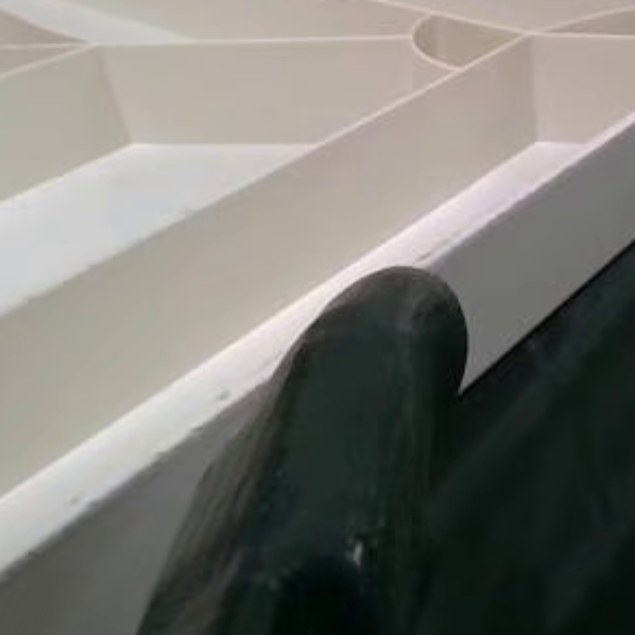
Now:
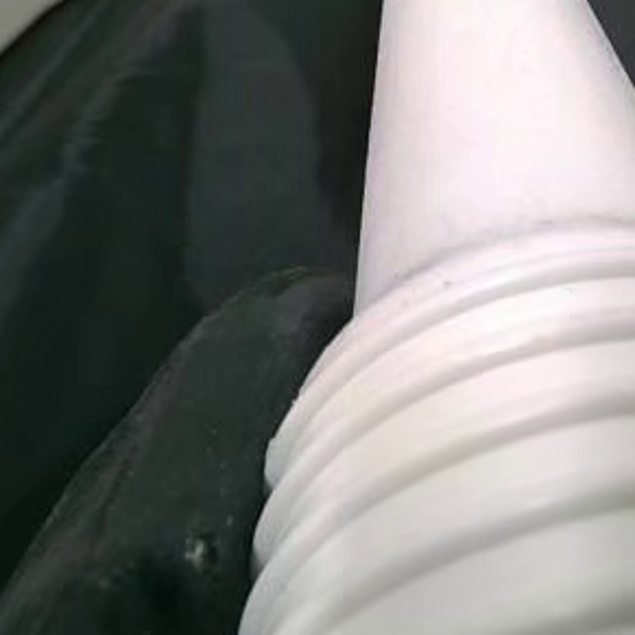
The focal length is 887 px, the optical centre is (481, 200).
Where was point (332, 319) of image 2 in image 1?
on the gripper
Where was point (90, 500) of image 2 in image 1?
on the gripper
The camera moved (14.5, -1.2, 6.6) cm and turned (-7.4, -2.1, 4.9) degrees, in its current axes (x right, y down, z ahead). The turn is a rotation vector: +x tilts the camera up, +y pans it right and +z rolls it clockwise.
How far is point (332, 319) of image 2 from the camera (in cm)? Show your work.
Same point in image 1: it moves with the camera, so can't triangulate
Depth: about 7.8 cm
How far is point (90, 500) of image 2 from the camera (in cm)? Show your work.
Same point in image 1: it moves with the camera, so can't triangulate
Depth: about 6.0 cm
